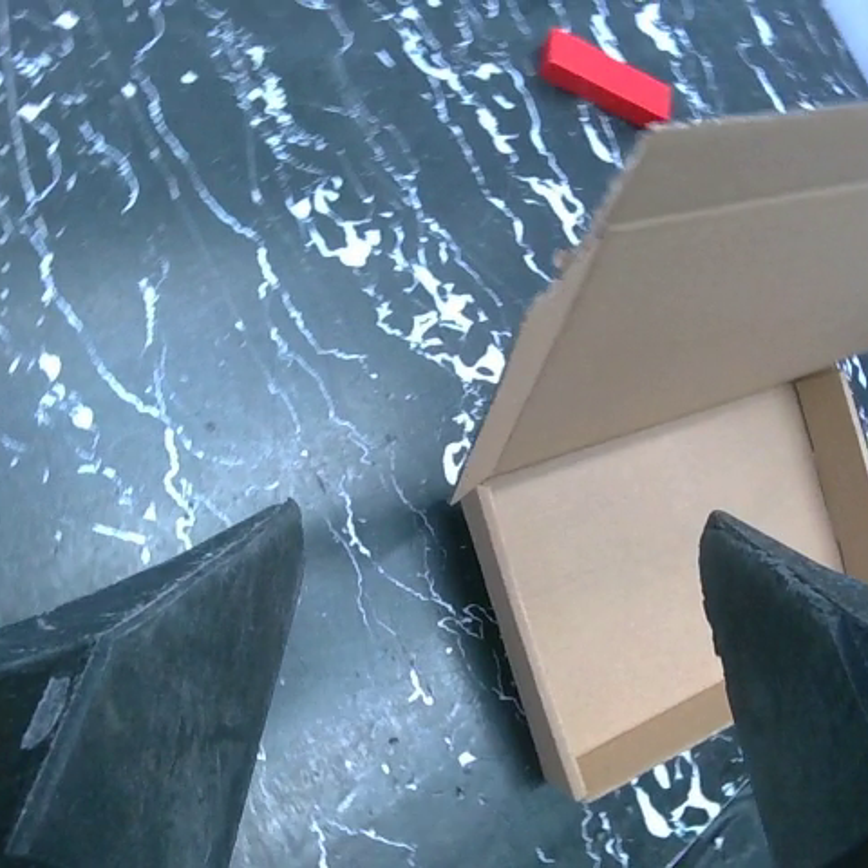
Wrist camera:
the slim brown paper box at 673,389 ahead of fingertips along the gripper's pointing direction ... 12.0 centimetres
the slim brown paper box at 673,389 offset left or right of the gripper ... right 6.9 centimetres
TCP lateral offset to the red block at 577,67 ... right 4.1 centimetres
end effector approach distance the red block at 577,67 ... 35.2 centimetres
